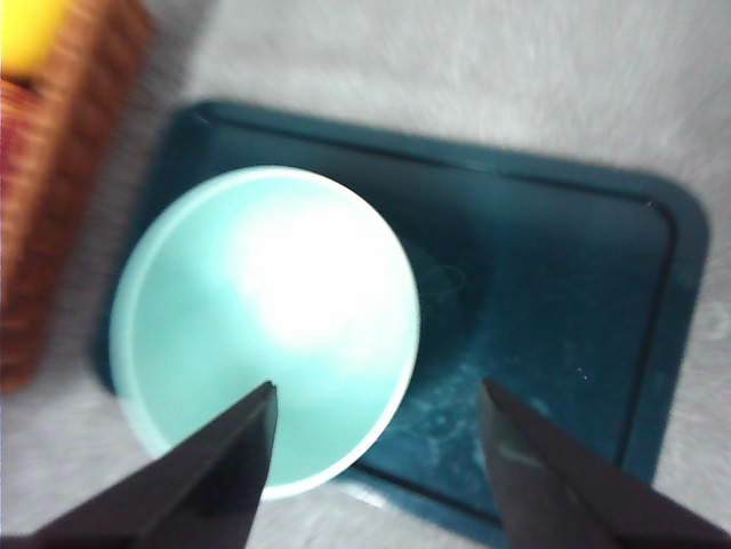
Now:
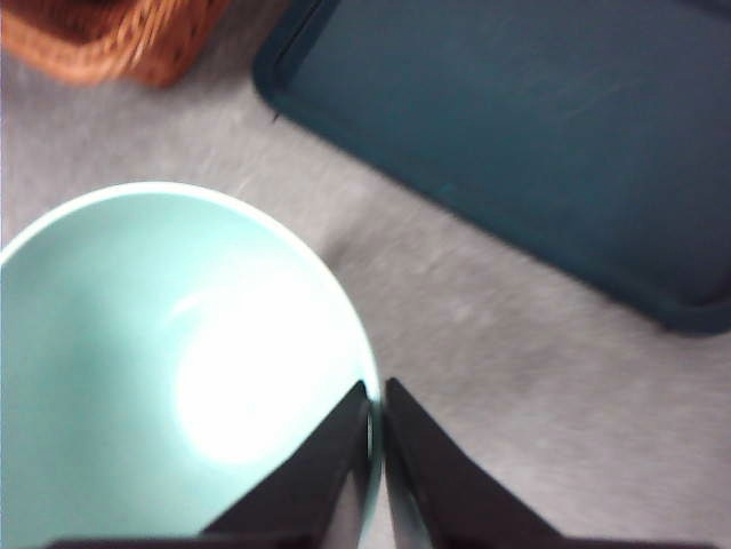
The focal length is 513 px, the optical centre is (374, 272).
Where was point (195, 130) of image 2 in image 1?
[60, 430]
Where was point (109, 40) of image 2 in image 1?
out of view
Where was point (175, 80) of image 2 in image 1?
[29, 382]
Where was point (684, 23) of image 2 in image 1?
[493, 207]
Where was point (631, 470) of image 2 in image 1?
out of view
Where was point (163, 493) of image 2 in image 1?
out of view
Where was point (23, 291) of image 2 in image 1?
out of view
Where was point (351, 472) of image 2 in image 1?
on the gripper
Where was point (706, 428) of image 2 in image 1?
out of view
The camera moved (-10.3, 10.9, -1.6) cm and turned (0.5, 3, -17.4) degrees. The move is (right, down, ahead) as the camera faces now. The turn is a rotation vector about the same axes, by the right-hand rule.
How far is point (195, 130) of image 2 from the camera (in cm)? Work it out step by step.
In image 1: (60, 430)
Lens distortion: small
Without the rotation = (60, 430) rotated by (-0.5, -3, 17.4) degrees = (-14, 331)
Parallax in x = -14 - 195 = -209 px
Pixels from centre = -14 - 374 = -388 px
Depth = (focal length * move right - pixels from centre * move ahead) / parallax = (513 * (-10.3) - (-388) * (-1.6)) / (-209) = (-5283.9 - 620.8) / (-209) = -5904.7 / (-209) = 28.3 cm
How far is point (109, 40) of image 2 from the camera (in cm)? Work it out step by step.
In image 1: out of view, so can't triangulate
Depth by eye ~ 22.8 cm
